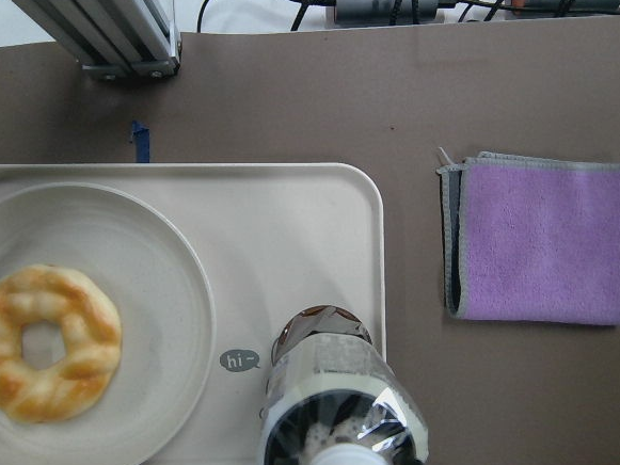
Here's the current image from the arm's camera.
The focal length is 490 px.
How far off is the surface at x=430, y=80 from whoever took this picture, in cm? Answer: 37.2 cm.
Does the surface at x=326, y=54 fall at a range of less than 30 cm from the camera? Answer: Nope.
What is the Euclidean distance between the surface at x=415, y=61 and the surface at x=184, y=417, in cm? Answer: 30.4 cm.
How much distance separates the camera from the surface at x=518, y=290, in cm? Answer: 34.8 cm.
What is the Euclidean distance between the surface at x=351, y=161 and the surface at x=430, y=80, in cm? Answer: 8.7 cm.
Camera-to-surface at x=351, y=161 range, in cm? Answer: 36.7 cm.
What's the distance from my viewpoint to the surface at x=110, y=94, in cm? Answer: 36.1 cm.
